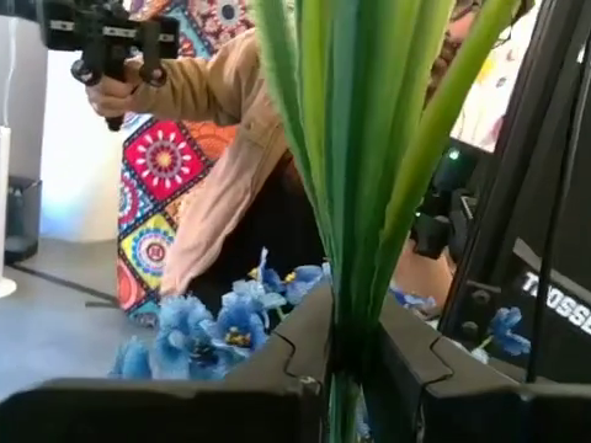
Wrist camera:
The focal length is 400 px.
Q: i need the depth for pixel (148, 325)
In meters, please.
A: 2.326 m
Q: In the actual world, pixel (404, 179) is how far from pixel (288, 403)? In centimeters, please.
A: 5.8 cm
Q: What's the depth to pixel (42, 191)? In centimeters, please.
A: 331.9 cm
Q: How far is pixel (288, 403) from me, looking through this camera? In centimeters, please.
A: 3.4 cm
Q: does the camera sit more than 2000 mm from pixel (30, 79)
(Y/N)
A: Y
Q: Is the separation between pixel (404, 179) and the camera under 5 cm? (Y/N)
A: N
